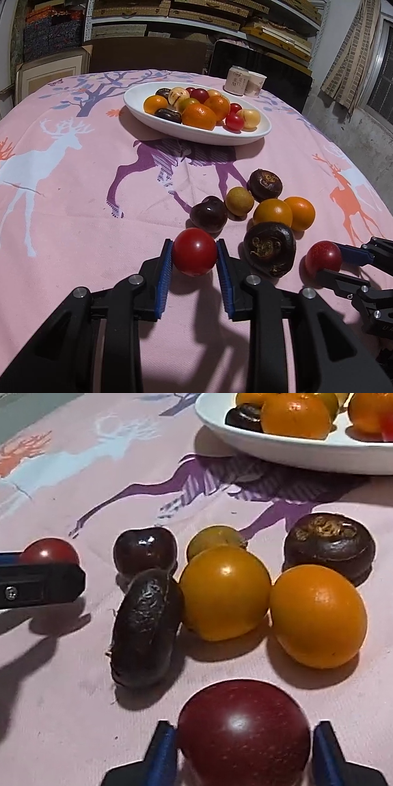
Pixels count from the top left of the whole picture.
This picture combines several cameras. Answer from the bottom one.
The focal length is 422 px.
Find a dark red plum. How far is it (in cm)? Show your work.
Location: (244, 743)
Edge pixels: (191, 768), (305, 715)
Size in the image = √((305 - 191)² + (768 - 715)²) = 126 px
Actual size ≈ 3.5 cm
Distance = focal length · actual size / size in the image = 422 · 3.5 / 126 = 11.7 cm
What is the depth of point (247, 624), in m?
0.161
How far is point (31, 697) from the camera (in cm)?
16.5
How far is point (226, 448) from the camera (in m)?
0.311
